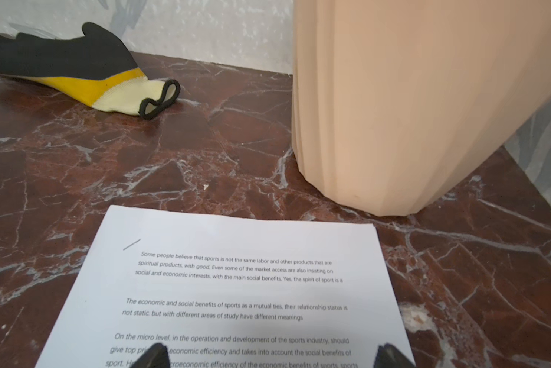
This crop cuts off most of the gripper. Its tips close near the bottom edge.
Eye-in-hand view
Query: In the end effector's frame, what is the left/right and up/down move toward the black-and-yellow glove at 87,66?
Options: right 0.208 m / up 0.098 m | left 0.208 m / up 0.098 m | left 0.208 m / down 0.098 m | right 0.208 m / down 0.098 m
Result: left 0.208 m / up 0.098 m
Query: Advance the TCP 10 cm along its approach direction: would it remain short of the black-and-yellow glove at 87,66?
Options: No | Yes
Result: Yes
